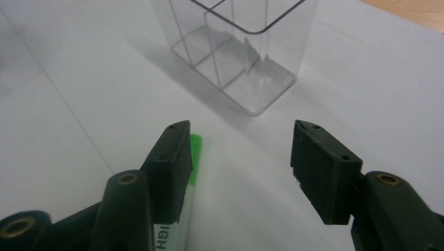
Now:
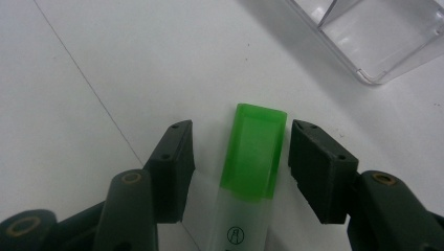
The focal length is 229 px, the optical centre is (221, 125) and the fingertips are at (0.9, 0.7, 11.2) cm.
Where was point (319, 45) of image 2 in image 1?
[223, 98]
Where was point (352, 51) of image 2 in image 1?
[242, 99]
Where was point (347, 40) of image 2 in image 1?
[238, 93]
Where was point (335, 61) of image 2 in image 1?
[232, 106]
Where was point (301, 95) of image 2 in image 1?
[214, 127]
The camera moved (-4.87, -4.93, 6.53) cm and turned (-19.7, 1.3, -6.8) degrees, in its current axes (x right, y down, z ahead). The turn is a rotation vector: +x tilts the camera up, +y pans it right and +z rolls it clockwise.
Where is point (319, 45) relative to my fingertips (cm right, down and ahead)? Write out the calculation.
Match in image 1: (223, 98)
Lens distortion: small
Corrected for the turn = (223, 98) rotated by (19.7, -1.3, 6.8) degrees = (226, 12)
Shift in x = 226 - 319 = -93 px
Pixels from centre = 226 - 221 = 5 px
Depth = (focal length * move right - pixels from centre * move ahead) / shift = (229 * (-4.87) - 5 * 6.53) / (-93) = (-1115.23 - 32.65) / (-93) = -1147.88 / (-93) = 12.3 cm
Right of the camera = (x - centre x) * depth / focal length = (319 - 221) * 12.3 / 229 = 5.3 cm
Down from the camera = (y - centre y) * depth / focal length = (45 - 125) * 12.3 / 229 = -4.3 cm
From the fingertips = (right, down, depth) - fingertips = (5.3, -4.3, 12.3) - (0.9, 0.7, 11.2) = (4.4, -5.0, 1.1) cm
If I closed now, would that point be between the fingertips? no
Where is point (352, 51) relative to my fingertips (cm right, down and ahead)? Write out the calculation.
Match in image 1: (242, 99)
Lens distortion: small
Corrected for the turn = (242, 99) rotated by (19.7, -1.3, 6.8) degrees = (247, 16)
Shift in x = 247 - 352 = -105 px
Pixels from centre = 247 - 221 = 26 px
Depth = (focal length * move right - pixels from centre * move ahead) / shift = (229 * (-4.87) - 26 * 6.53) / (-105) = (-1115.23 - 169.78) / (-105) = -1285.01 / (-105) = 12.2 cm
Right of the camera = (x - centre x) * depth / focal length = (352 - 221) * 12.2 / 229 = 7.0 cm
Down from the camera = (y - centre y) * depth / focal length = (51 - 125) * 12.2 / 229 = -3.9 cm
From the fingertips = (right, down, depth) - fingertips = (7.0, -3.9, 12.2) - (0.9, 0.7, 11.2) = (6.1, -4.6, 1.0) cm
If I closed now, would that point be between the fingertips? no
